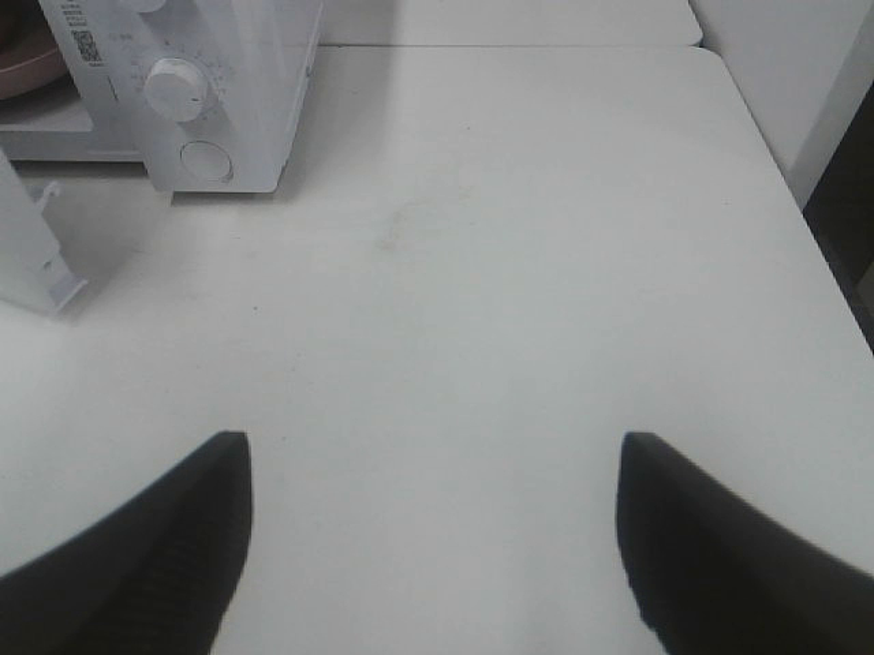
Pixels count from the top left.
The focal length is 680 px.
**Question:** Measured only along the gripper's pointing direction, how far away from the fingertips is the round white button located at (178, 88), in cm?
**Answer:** 35.5

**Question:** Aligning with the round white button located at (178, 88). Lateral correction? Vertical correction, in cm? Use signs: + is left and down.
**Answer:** 15.6, -4.3

